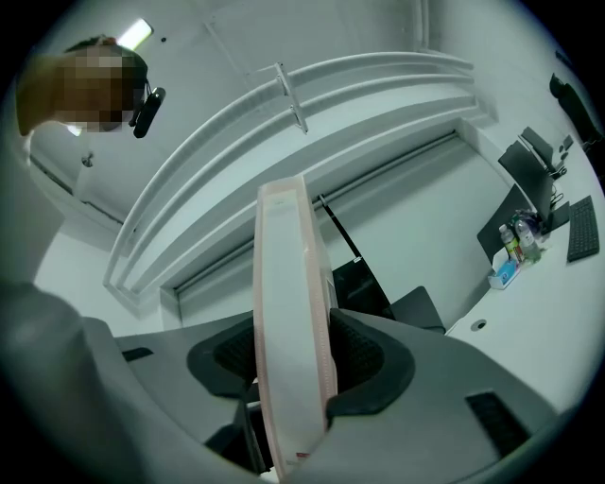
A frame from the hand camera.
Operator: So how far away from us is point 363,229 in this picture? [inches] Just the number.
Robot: 34.7
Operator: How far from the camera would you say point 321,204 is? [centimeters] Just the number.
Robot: 103.3
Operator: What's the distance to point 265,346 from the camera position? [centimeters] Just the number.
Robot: 8.0
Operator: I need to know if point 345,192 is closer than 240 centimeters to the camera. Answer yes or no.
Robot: yes
